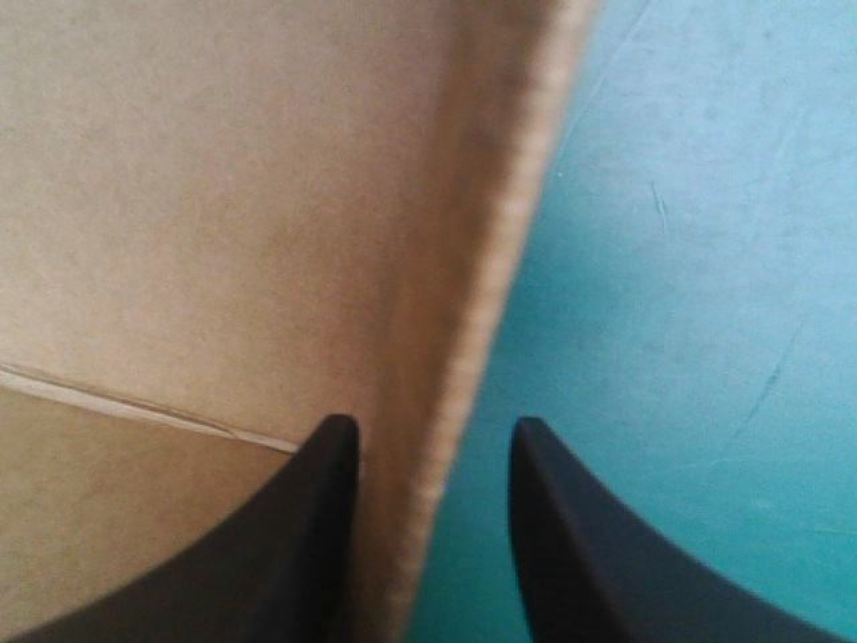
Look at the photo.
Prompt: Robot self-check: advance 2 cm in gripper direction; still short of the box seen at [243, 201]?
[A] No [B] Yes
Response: B

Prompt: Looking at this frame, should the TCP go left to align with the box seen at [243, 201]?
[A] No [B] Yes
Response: B

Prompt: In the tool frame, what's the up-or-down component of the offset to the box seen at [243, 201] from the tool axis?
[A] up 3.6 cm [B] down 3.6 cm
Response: A

